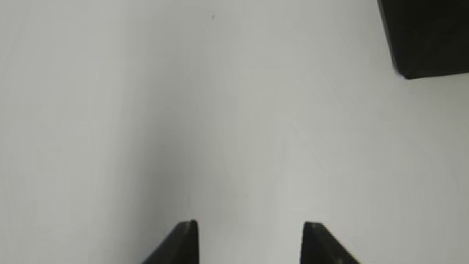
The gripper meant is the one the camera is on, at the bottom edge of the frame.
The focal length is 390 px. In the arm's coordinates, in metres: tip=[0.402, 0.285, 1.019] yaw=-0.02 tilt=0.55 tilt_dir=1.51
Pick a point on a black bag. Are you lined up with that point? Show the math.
Black bag: pixel (440, 24)
Where the gripper would land: (237, 231)
Gap right in the image ~ 0.161 m
Gap up in the image ~ 0.168 m
Image right, in the arm's axes = (cos(yaw), sin(yaw)) = (cos(-0.02), sin(-0.02)) = (1.000, -0.020)
Image up, in the arm's axes = (-sin(yaw), cos(yaw)) = (0.020, 1.000)
Move = gap right * image right + gap up * image up = 0.161 * (1.000, -0.020) + 0.168 * (0.020, 1.000) = (0.164, 0.165) m
Target = tip + move = (0.402, 0.285) + (0.164, 0.165) = (0.566, 0.450) m
Distance to move = sqrt(0.164**2 + 0.165**2) = 0.233 m
Lined up (within 0.02 m)? 0.233 >= 0.02, so no
